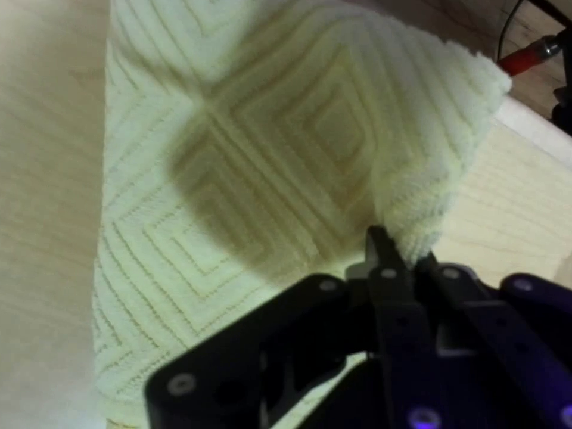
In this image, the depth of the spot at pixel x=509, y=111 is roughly 26.7 cm.
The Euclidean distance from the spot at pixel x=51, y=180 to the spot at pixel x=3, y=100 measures 4.3 cm.
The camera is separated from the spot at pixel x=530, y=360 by 8.1 cm.
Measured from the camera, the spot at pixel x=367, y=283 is 12.6 cm away.
